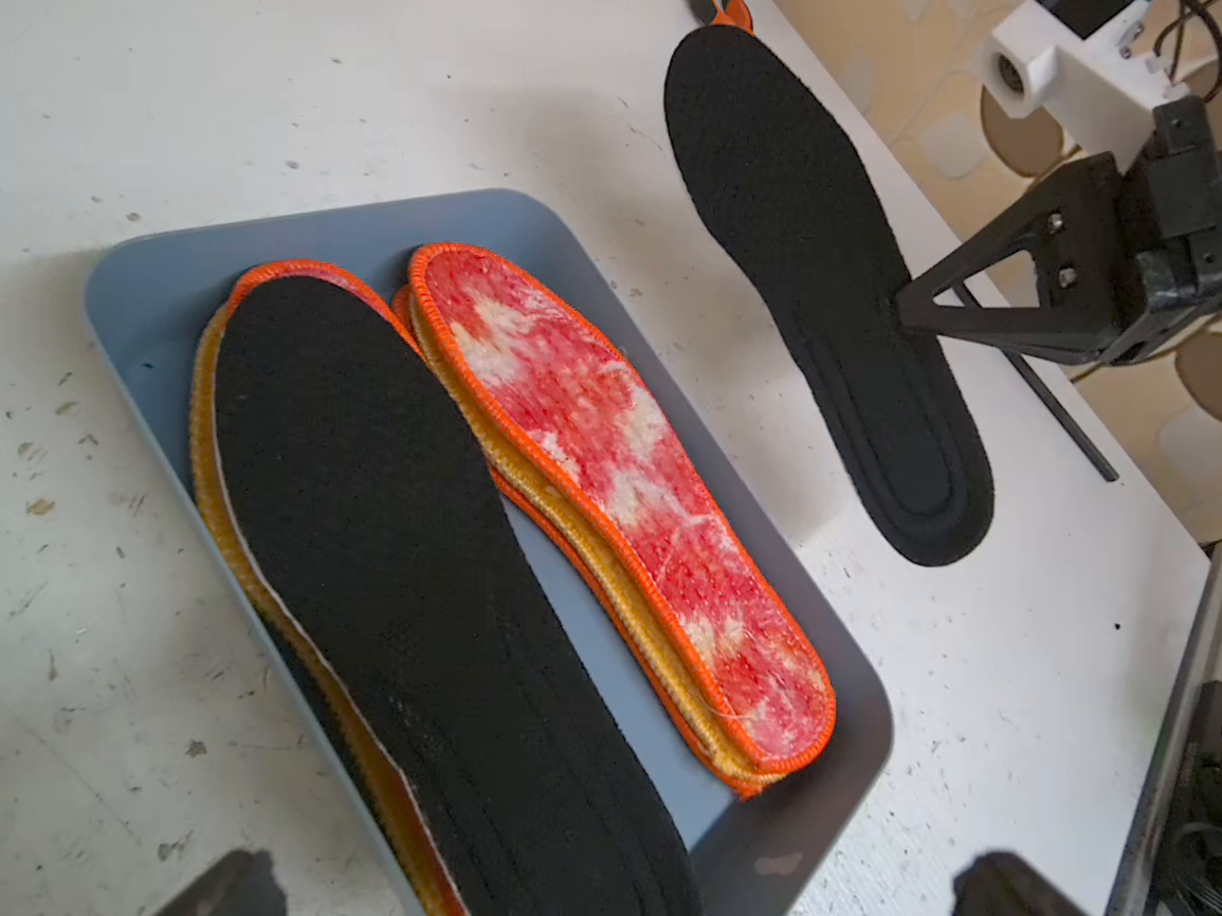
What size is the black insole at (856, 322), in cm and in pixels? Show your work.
Physical size ≈ 23.3 cm
Opposite edges: (692, 32), (980, 540)
Size in pixels = sqrt((980 - 692)^2 + (540 - 32)^2) = 584 px
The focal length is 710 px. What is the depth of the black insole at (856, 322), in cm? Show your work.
Distance from the camera = focal length * physical size / size in pixels = 710 * 23.3 / 584 = 28.3 cm
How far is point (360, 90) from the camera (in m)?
0.35
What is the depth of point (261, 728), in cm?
20.7
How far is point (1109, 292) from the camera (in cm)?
26.2
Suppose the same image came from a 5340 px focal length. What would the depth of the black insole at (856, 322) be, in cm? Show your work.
Distance from the camera = focal length * physical size / size in pixels = 5340 * 23.3 / 584 = 213.1 cm
